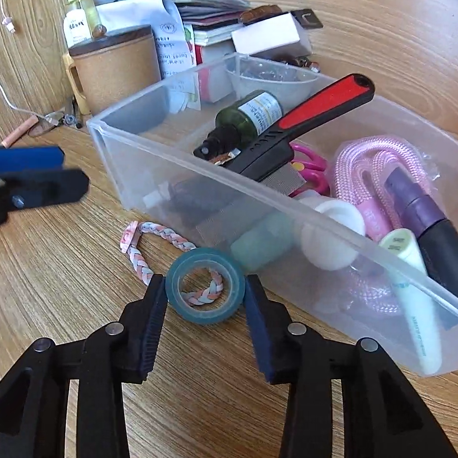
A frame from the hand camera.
Prompt: Given the location of the dark green bottle at (x=242, y=121), what camera-frame translation (left/right, up/down, forward/back) would bring the blue tape roll at (x=202, y=256) to it?
Response: 31 mm right, 95 mm up, 51 mm forward.

Prompt: Does the blue tape roll span less than 70 mm in width?
Response: Yes.

